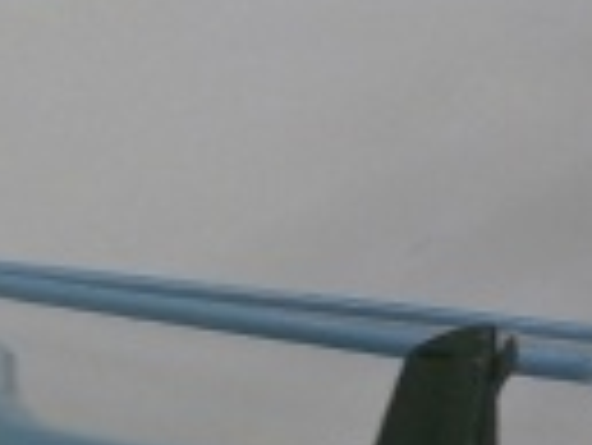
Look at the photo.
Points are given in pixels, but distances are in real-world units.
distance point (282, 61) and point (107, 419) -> around 14.7 cm
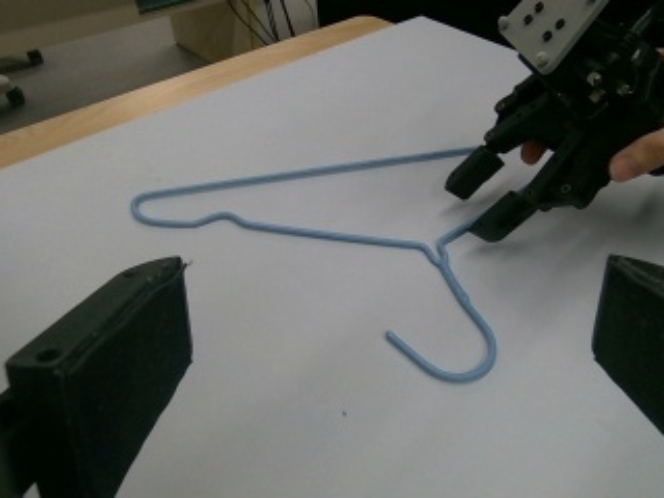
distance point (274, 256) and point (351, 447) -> around 13.3 cm
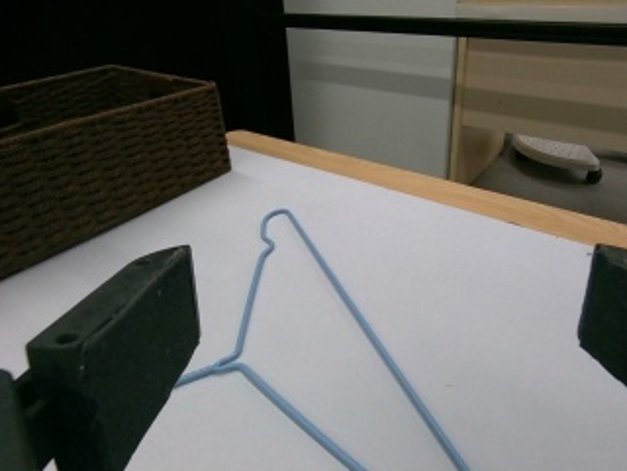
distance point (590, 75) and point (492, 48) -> around 29.4 cm
